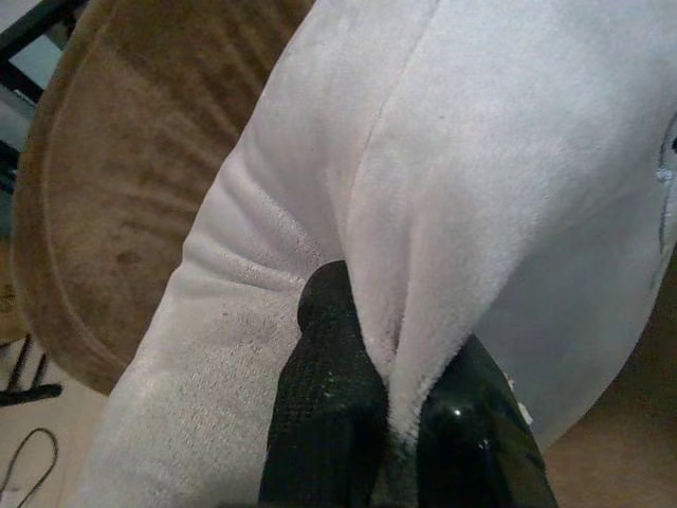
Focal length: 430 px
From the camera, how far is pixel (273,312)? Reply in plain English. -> 11.5 centimetres from the camera.
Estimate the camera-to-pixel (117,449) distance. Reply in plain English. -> 10.4 centimetres or so.
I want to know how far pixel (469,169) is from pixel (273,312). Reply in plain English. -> approx 7.0 centimetres
